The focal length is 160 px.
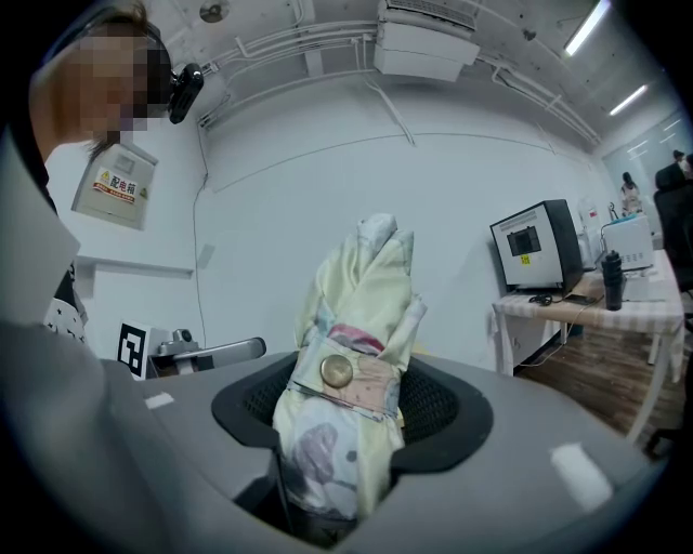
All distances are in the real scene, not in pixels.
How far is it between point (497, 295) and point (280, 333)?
150.7 cm

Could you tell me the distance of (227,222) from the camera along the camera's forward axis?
40.76 inches

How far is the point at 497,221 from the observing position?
0.954 metres

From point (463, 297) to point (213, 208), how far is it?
1.968 meters

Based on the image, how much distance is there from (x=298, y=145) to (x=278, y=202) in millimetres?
516

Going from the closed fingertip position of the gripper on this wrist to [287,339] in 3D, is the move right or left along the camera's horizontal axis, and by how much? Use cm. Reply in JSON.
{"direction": "left", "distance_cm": 37.7}

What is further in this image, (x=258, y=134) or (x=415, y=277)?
(x=258, y=134)

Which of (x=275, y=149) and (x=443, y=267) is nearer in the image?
(x=443, y=267)

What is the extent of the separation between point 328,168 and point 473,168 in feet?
3.808

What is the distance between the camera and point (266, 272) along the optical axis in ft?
3.265

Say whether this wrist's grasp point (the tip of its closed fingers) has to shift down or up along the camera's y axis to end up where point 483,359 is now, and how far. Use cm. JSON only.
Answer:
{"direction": "down", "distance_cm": 57.0}

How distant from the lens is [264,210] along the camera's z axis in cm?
102.7

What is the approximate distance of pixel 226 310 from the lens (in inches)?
38.84

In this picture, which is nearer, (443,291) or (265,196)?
(443,291)

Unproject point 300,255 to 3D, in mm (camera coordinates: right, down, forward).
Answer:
(-298, -107, 994)

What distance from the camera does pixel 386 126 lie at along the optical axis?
104.1 centimetres

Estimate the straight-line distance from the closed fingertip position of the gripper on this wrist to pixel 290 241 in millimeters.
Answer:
999

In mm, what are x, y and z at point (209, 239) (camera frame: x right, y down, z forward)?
(-1075, -258, 1030)

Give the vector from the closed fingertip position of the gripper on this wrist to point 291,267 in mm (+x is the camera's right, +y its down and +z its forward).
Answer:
(-346, -85, 884)

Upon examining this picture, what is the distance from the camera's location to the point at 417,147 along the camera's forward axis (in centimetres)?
101.8

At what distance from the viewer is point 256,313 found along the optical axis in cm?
97.7

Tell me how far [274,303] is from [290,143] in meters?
1.225

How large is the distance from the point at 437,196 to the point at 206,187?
185.3 centimetres

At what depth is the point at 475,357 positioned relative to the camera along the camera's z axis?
35.18 inches

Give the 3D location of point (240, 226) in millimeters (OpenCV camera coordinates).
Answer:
(-770, -333, 1028)
